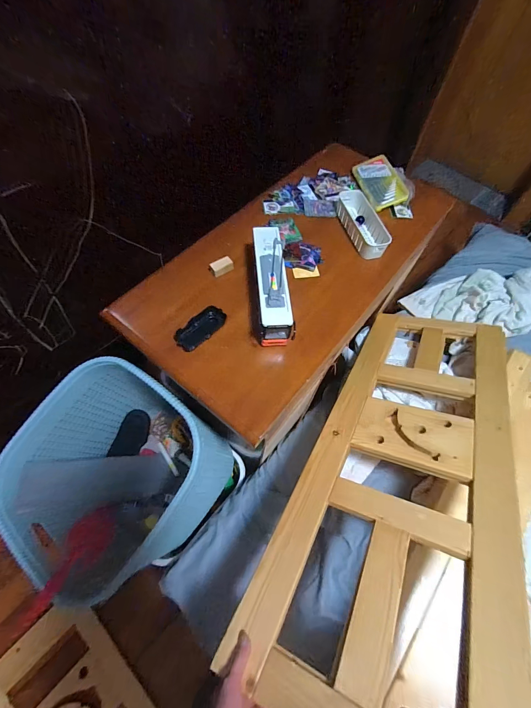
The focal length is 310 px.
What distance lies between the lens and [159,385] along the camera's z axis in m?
0.679

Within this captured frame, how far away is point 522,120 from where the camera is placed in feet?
5.172

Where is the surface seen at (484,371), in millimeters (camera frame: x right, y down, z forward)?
(558, 46, 801)

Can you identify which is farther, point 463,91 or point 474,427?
point 463,91

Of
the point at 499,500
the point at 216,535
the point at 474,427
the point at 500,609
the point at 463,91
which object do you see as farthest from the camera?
the point at 463,91

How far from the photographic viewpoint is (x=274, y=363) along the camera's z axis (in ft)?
2.088

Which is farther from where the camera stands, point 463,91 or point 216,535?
point 463,91

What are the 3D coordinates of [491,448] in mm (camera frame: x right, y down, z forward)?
(456, 191, 635)

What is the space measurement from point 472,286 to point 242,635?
117.5 centimetres

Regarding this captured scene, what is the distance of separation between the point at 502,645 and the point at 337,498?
10.99 inches

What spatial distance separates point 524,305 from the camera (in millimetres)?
1012

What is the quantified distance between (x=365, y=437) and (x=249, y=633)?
41.9cm

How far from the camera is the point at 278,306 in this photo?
605mm

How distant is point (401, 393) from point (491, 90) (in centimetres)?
180.6

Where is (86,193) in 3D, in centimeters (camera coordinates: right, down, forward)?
(-42.6, -38.2, 75.0)

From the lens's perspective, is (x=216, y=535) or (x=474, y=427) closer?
(x=474, y=427)

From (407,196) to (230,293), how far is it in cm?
55.7

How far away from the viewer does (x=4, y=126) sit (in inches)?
22.41

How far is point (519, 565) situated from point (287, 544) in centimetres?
34.8

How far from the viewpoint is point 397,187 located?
865 millimetres

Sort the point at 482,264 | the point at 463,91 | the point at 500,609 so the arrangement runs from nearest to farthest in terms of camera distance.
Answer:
the point at 500,609 → the point at 482,264 → the point at 463,91

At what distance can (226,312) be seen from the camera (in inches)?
27.04

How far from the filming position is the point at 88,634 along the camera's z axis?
2.980 feet
